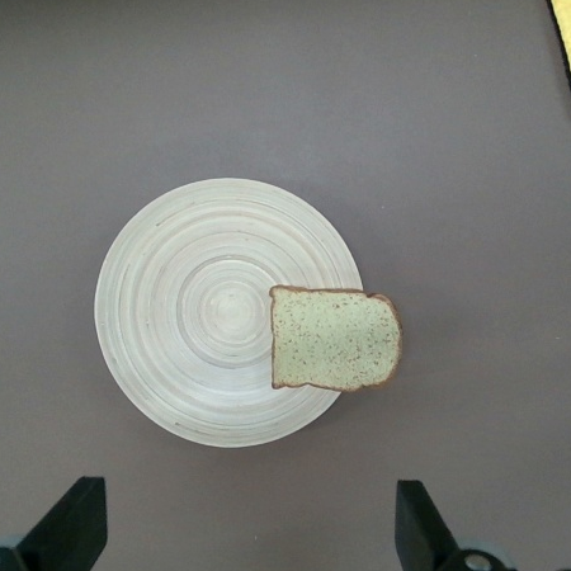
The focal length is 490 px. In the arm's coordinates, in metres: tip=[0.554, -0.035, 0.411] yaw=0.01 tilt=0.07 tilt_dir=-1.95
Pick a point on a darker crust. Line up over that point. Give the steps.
Darker crust: pixel (289, 288)
Spot straight below the gripper: (284, 306)
Offset right in the image ≈ 0.006 m
Offset up in the image ≈ 0.019 m
Image right, in the arm's axes = (cos(yaw), sin(yaw)) = (cos(0.01), sin(0.01)) = (1.000, 0.010)
Image up, in the arm's axes = (-sin(yaw), cos(yaw)) = (-0.010, 1.000)
Move = offset right × image right + offset up × image up = 0.006 × (1.000, 0.010) + 0.019 × (-0.010, 1.000) = (0.006, 0.019) m
Goal = tip + move = (0.554, -0.035) + (0.006, 0.019) = (0.560, -0.016) m
Distance to move = √(0.006² + 0.019²) = 0.01992 m
Lined up to begin with (within 0.02 m)? 0.01992 < 0.02, so yes
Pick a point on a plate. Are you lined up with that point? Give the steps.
Plate: pixel (188, 273)
Spot straight below the gripper: (284, 306)
Offset right in the image ≈ -0.110 m
Offset up in the image ≈ 0.037 m
Image right, in the arm's axes = (cos(yaw), sin(yaw)) = (cos(0.01), sin(0.01)) = (1.000, 0.010)
Image up, in the arm's axes = (-sin(yaw), cos(yaw)) = (-0.010, 1.000)
Move = offset right × image right + offset up × image up = -0.110 × (1.000, 0.010) + 0.037 × (-0.010, 1.000) = (-0.110, 0.036) m
Goal = tip + move = (0.554, -0.035) + (-0.110, 0.036) = (0.444, 0.001) m
Distance to move = √((-0.110)² + 0.036²) = 0.116 m
Lined up (within 0.02 m)? 0.116 ≥ 0.02, so no
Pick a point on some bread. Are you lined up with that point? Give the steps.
Bread: pixel (335, 336)
Spot straight below the gripper: (284, 306)
Offset right in the image ≈ 0.055 m
Offset up in the image ≈ -0.031 m
Image right, in the arm's axes = (cos(yaw), sin(yaw)) = (cos(0.01), sin(0.01)) = (1.000, 0.010)
Image up, in the arm's axes = (-sin(yaw), cos(yaw)) = (-0.010, 1.000)
Move = offset right × image right + offset up × image up = 0.055 × (1.000, 0.010) + (-0.031) × (-0.010, 1.000) = (0.055, -0.030) m
Goal = tip + move = (0.554, -0.035) + (0.055, -0.030) = (0.609, -0.065) m
Distance to move = √(0.055² + (-0.030)²) = 0.063 m
Lined up (within 0.02 m)? 0.063 ≥ 0.02, so no
